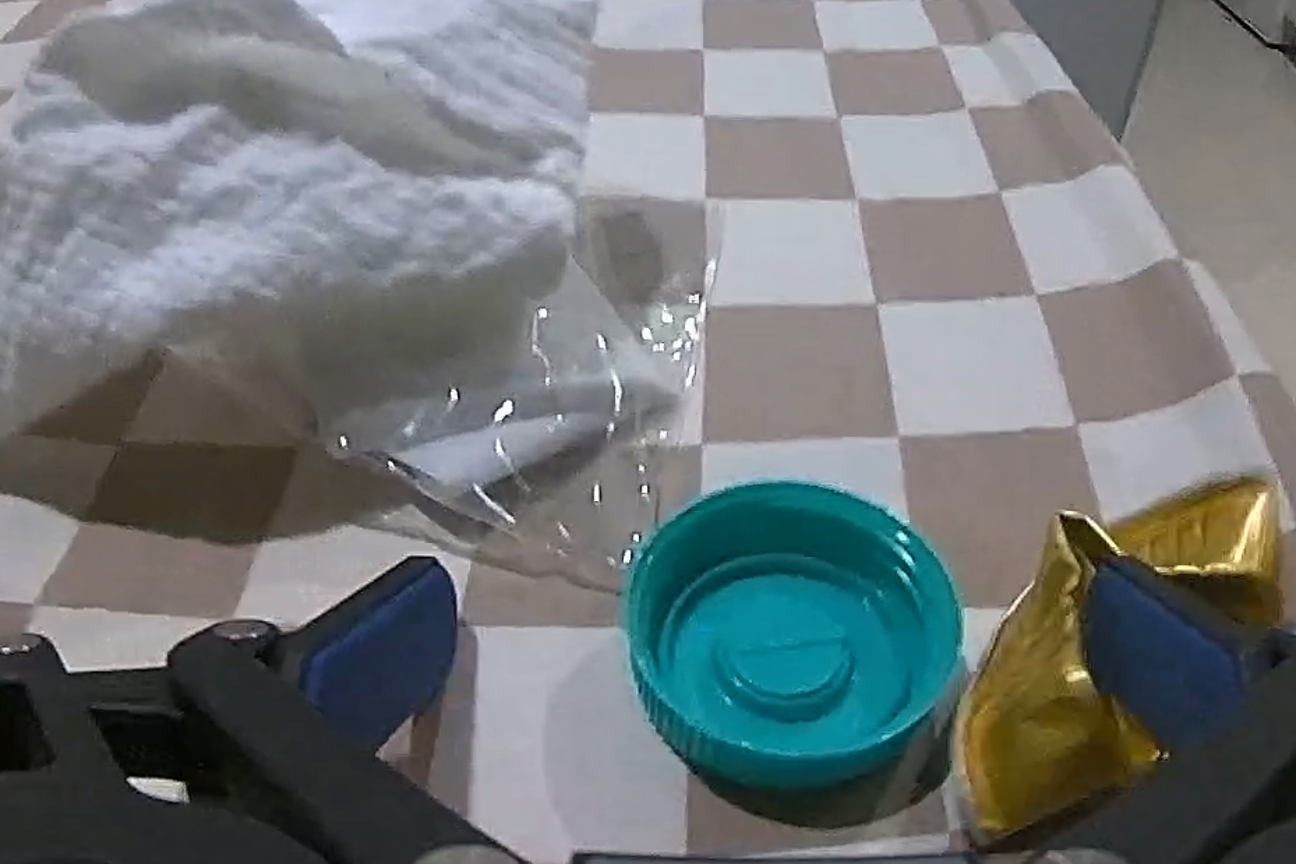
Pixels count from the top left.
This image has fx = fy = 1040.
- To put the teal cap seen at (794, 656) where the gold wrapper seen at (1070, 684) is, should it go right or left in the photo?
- Right.
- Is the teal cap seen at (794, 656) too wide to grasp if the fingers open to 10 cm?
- No.
